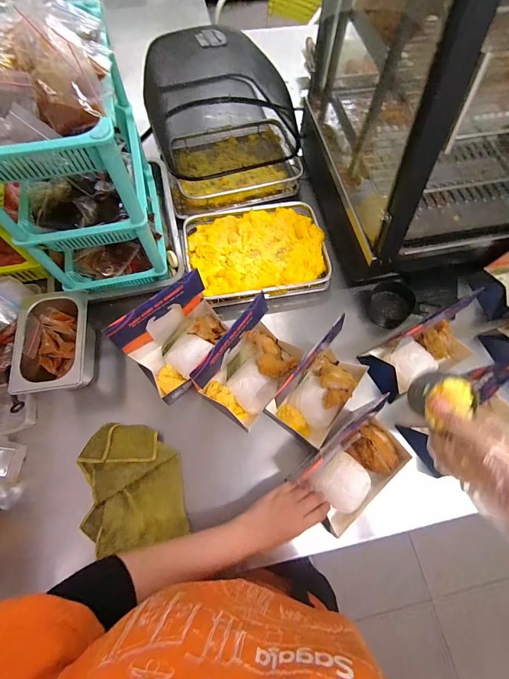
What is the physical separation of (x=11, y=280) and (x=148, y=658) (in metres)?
0.613

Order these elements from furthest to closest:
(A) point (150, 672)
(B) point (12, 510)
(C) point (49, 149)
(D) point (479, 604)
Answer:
(D) point (479, 604) → (B) point (12, 510) → (C) point (49, 149) → (A) point (150, 672)

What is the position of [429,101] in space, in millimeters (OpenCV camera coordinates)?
(215, -292, 375)

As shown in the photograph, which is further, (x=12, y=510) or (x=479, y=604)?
(x=479, y=604)

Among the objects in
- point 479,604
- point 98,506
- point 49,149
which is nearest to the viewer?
point 49,149

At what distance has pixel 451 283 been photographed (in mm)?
661

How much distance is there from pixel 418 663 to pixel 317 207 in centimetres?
154.0

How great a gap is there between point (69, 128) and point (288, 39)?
0.879m

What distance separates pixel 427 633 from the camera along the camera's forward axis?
1.077 meters

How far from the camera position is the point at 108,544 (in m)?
0.470

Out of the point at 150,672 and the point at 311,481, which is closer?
the point at 150,672

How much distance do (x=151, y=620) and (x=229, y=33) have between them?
44.66 inches

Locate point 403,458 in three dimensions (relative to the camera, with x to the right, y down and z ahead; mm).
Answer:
(248, 198, 507)

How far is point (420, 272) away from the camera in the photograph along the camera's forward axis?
0.666 m

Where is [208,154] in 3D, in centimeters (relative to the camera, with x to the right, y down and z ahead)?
(-11.9, -48.1, 79.3)

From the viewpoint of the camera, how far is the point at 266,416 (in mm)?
554

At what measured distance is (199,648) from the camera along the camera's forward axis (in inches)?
9.17

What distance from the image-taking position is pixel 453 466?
29.4 centimetres

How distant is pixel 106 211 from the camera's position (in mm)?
536

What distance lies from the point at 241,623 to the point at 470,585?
1.223 meters

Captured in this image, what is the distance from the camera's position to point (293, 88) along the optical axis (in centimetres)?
97.2

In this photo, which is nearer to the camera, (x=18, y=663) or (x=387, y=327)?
(x=18, y=663)

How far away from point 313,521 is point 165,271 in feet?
1.663
